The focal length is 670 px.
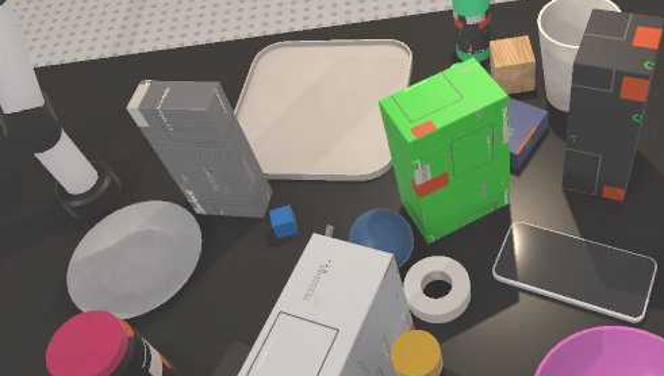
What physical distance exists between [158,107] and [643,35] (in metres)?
0.45

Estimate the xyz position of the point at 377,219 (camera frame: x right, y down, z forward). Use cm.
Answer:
(4.7, 3.2, 66.3)

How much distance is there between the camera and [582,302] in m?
0.62

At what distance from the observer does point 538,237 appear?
67.5 centimetres

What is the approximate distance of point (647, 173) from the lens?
0.70 m

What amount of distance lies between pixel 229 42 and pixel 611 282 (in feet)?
2.08

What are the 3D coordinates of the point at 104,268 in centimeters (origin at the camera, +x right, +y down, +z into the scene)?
(-25.5, 9.1, 78.3)

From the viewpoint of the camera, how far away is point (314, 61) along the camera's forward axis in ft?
3.04

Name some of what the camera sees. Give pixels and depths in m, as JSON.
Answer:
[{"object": "plate", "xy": [134, 259], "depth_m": 0.782}, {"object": "box", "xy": [609, 100], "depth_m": 0.587}, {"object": "bottle", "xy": [471, 12], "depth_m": 0.801}]

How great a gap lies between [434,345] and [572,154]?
0.35 m

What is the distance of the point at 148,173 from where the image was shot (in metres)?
0.87

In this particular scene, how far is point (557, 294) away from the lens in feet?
2.07

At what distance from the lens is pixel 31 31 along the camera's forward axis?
2.66 m

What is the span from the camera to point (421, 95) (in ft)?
2.02
